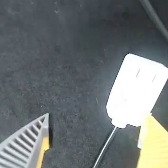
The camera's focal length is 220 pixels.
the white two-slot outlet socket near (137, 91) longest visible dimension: 6 cm
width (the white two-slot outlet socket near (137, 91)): 3 cm
